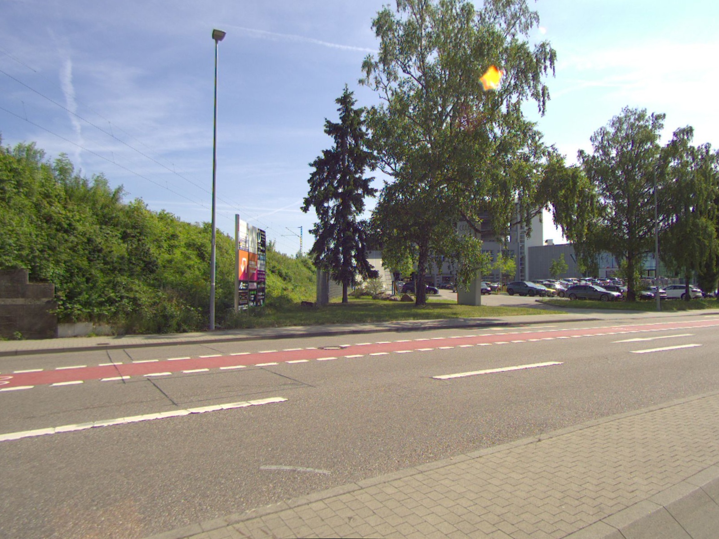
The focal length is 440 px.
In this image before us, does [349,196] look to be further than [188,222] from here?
No

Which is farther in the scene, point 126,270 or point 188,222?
point 188,222

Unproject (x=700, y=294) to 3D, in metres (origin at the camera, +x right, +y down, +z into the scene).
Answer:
(32.36, 2.28, 43.81)

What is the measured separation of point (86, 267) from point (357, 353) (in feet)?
33.3

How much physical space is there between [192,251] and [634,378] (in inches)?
1017

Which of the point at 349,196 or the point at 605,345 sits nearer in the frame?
the point at 605,345

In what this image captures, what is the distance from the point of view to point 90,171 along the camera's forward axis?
23.5 meters

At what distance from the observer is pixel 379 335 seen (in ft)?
46.5

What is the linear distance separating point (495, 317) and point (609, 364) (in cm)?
1250

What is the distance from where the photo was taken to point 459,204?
1065 inches

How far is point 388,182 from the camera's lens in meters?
25.6

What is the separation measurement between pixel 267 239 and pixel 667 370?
188 ft

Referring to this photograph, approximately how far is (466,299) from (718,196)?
993 inches

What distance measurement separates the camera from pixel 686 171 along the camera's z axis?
34.0 metres

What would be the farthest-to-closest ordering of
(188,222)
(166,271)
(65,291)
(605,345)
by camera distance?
(188,222), (166,271), (65,291), (605,345)

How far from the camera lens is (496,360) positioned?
8913 millimetres

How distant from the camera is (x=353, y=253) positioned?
29835mm

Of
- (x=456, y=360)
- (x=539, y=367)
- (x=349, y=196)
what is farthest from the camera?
(x=349, y=196)

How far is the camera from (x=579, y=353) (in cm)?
992

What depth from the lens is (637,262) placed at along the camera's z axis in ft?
128

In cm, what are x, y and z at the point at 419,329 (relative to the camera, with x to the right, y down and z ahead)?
(218, 209, 1622)

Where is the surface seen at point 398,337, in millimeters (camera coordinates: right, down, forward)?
(1170, 1971, 13459)

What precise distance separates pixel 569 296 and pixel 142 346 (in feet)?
119
